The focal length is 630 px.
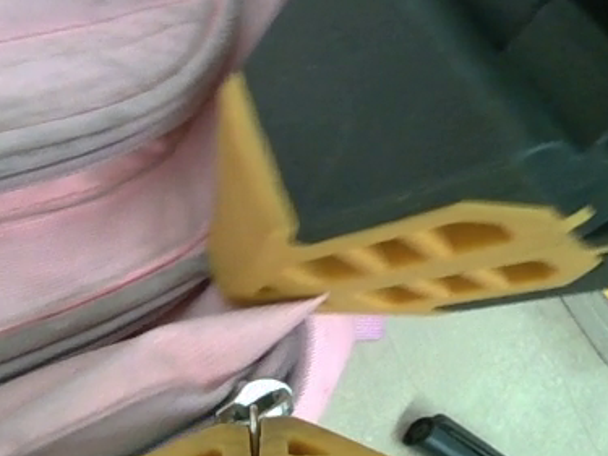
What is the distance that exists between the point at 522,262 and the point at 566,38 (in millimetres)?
40

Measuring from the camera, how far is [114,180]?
0.164 meters

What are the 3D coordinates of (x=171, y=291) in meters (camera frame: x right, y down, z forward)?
(-0.032, 0.015, 0.149)

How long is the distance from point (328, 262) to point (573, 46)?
0.160ft

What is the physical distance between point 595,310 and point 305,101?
203mm

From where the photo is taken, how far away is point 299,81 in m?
0.094

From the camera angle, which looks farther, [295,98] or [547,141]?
[295,98]

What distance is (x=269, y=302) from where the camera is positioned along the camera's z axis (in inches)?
4.57

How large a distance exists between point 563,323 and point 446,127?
207 millimetres

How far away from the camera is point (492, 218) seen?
0.080 m

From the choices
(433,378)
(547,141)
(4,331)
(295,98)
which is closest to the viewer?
(547,141)

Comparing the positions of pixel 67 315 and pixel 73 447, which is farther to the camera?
pixel 67 315

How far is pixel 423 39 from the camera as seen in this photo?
81mm

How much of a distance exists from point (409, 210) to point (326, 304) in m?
0.043

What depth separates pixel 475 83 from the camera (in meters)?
0.074

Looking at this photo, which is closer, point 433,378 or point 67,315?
point 67,315

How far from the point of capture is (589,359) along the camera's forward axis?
256 millimetres

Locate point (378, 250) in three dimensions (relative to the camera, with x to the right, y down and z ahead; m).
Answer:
(0.011, 0.003, 0.098)

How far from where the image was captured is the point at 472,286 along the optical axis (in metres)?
0.111

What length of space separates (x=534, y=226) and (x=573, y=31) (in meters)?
0.024

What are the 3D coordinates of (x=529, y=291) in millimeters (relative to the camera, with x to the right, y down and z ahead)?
(37, 10, 108)

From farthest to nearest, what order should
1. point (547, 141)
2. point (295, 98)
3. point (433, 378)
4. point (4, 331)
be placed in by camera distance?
point (433, 378) → point (4, 331) → point (295, 98) → point (547, 141)

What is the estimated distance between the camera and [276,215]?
9.0 centimetres
